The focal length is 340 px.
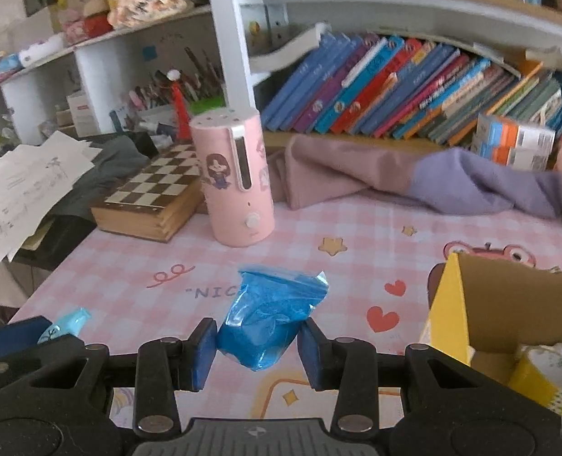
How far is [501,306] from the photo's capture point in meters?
0.237

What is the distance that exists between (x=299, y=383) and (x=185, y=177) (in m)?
0.361

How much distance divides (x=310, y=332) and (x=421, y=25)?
74.8 cm

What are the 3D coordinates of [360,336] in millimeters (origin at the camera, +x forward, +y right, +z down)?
(315, 79, 106)

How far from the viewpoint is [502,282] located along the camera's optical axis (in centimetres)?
22.4

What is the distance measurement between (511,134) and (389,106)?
22.6cm

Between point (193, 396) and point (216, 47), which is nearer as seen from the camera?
point (193, 396)

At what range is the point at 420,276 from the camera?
37.3 cm

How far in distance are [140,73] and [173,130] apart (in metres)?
0.268

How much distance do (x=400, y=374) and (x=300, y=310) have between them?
0.052 metres

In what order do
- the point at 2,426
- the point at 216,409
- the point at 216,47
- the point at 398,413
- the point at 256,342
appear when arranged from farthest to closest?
the point at 216,47, the point at 216,409, the point at 398,413, the point at 256,342, the point at 2,426

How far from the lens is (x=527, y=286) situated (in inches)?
8.58

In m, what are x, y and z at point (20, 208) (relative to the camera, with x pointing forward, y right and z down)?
(0.532, -0.519, -0.047)

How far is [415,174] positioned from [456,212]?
0.086 m

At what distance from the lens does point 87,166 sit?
1.737ft

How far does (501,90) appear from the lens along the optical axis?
0.473 meters

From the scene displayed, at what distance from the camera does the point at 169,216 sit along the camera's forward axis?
457 millimetres

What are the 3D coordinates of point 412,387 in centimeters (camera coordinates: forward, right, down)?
(7.2, 3.3, 3.9)

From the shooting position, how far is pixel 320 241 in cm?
43.8

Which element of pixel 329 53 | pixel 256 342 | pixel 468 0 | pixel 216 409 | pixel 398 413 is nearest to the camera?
pixel 256 342

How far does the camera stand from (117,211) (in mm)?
461

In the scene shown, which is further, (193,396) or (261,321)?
(193,396)
